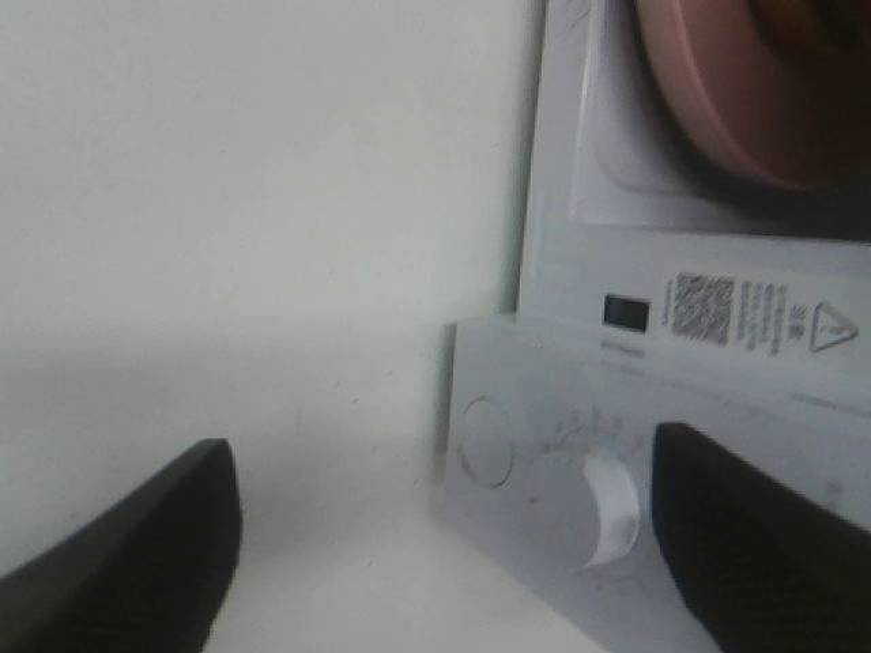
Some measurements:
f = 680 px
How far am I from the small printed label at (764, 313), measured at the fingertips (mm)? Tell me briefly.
114 millimetres, roughly.
